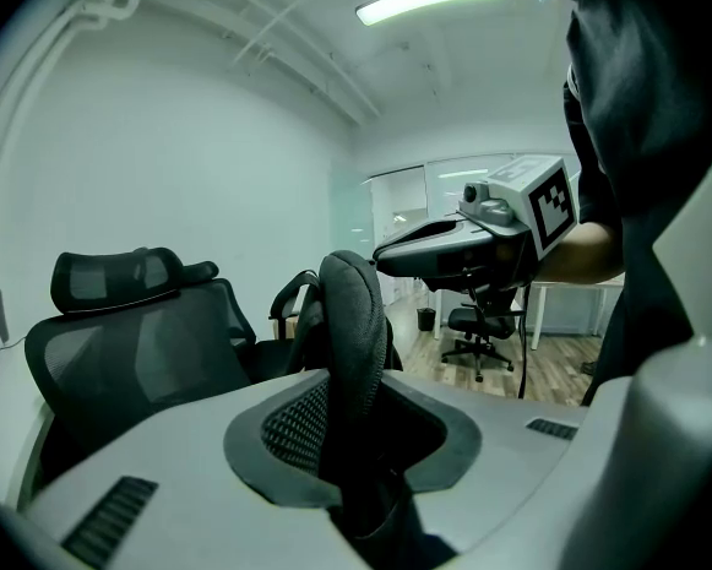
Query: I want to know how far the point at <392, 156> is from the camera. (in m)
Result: 2.63 m
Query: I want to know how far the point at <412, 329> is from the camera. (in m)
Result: 2.41 m
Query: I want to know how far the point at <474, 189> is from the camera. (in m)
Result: 0.16 m
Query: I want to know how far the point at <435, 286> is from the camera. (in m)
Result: 0.21 m
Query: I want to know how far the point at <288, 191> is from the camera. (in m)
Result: 1.83 m
